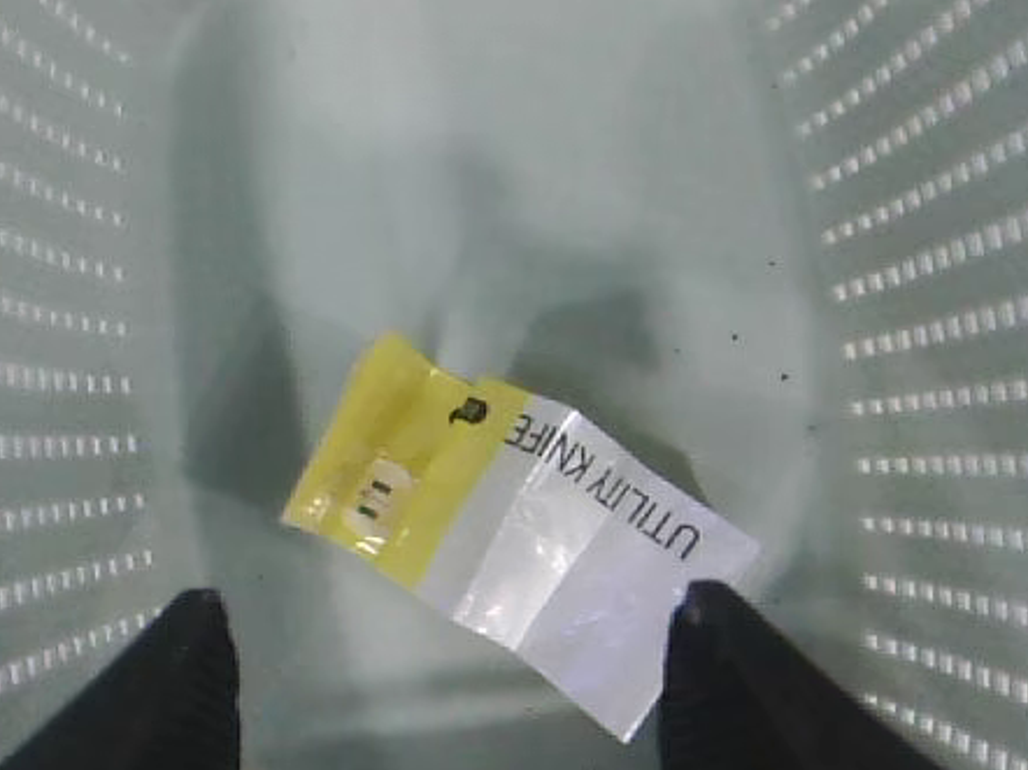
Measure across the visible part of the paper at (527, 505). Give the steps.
Actual size ≈ 4.0 cm
Edges: (454, 619), (584, 418)
Size in the image = √((584 − 454)² + (619 − 418)²) = 239 px
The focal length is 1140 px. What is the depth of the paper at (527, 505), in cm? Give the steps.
Distance from the camera = focal length × actual size ÷ size in the image = 1140 × 4.0 ÷ 239 = 19.1 cm
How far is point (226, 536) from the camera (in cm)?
21.7
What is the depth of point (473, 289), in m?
0.221
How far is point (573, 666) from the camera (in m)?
0.191
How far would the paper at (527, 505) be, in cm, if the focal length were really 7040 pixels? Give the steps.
Distance from the camera = focal length × actual size ÷ size in the image = 7040 × 4.0 ÷ 239 = 117.8 cm
